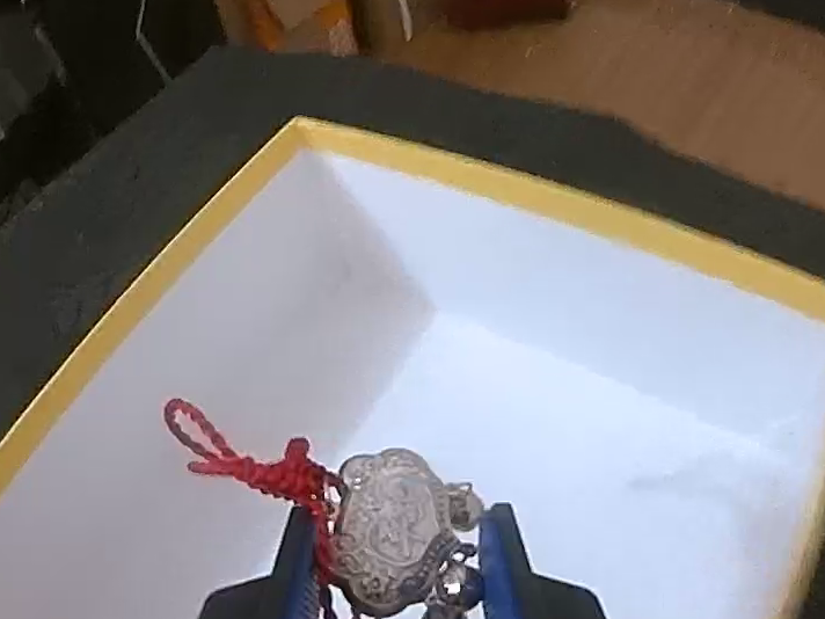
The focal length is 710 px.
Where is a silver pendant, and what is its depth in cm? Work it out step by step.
Pixel: (402, 556)
Opposite edges: (406, 608), (410, 451)
Apparent span = √((410 - 406)² + (608 - 451)²) = 157 px
Physical span ≈ 2.8 cm
Depth = focal length · physical span / apparent span = 710 · 2.8 / 157 = 12.7 cm
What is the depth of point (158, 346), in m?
0.27
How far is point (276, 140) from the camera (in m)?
0.29
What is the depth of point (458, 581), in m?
0.12
